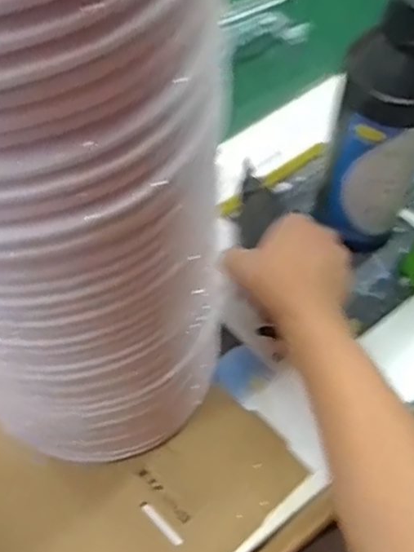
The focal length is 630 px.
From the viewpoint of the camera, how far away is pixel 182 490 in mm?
480

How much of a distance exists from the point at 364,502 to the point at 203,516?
0.510ft

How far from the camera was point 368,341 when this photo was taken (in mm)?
556

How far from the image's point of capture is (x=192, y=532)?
45.9cm

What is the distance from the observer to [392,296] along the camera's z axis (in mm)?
589

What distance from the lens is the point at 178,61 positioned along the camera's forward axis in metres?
0.334

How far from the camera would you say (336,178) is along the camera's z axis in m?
0.559

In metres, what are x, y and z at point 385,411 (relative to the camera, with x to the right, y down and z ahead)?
(0.114, 0.087, 0.387)

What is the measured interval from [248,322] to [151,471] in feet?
0.538

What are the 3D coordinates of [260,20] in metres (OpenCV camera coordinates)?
(0.059, -0.262, 0.749)

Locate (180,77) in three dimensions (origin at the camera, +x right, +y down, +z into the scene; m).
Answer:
(-0.012, -0.093, 0.340)

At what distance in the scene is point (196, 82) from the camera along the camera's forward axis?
1.131ft

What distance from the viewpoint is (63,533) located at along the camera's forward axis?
1.514 ft

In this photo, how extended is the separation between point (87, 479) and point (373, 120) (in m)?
0.359

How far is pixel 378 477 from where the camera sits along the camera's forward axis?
0.359 m
